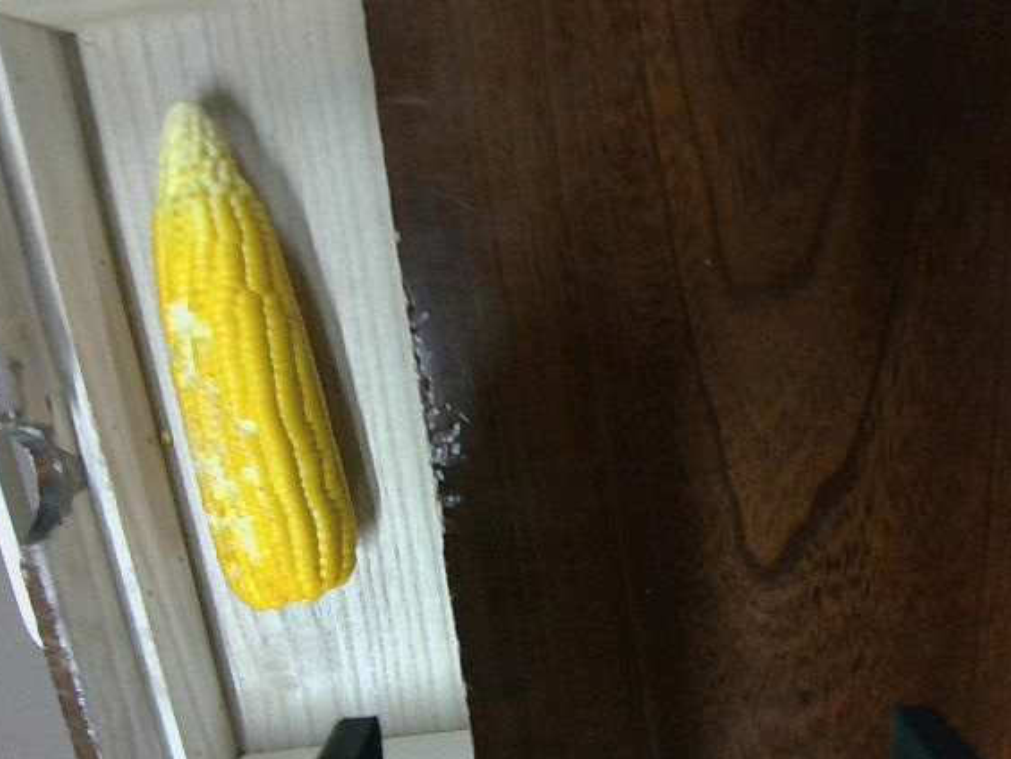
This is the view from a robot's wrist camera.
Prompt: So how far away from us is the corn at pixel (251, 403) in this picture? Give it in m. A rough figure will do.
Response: around 0.29 m

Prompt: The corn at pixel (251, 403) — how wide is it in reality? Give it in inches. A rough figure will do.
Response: around 2 in

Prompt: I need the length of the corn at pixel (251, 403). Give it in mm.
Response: around 182 mm

